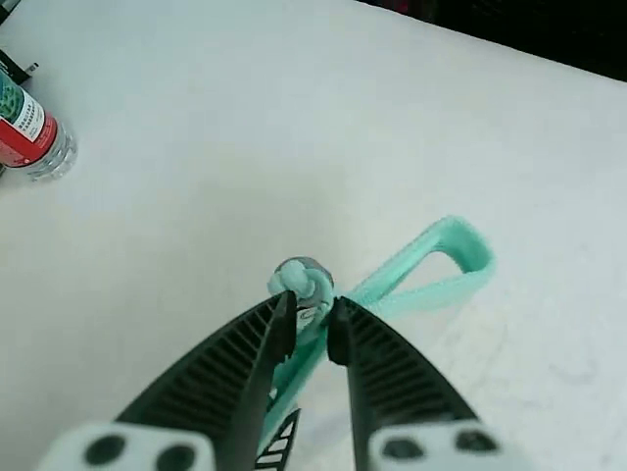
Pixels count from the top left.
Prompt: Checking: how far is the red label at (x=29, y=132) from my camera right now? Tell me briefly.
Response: Maybe 14.2 inches.

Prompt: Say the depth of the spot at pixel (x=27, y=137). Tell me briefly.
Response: Around 14.1 inches.

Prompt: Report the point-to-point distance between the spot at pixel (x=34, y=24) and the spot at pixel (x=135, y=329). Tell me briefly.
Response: Best guess: 14.2 inches.

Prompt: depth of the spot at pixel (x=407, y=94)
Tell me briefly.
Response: 15.4 inches or so.

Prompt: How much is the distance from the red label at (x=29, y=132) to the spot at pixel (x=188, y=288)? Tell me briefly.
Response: 7.1 inches or so.

